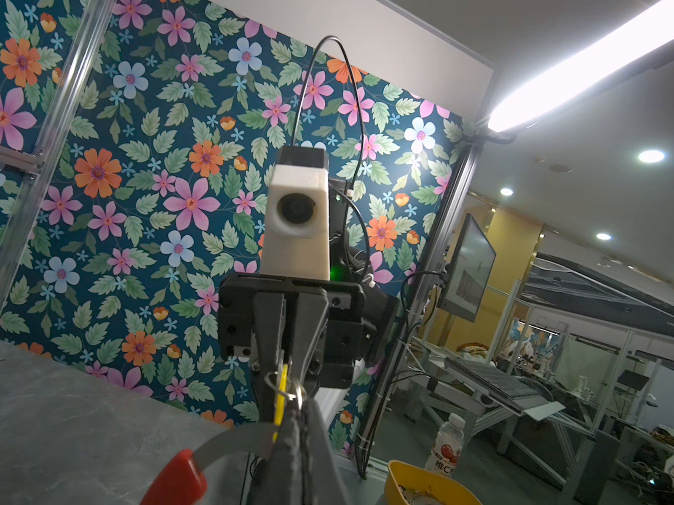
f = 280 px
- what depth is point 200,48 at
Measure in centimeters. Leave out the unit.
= 69.9
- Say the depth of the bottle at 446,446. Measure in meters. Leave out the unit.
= 0.810
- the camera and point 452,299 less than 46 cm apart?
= no
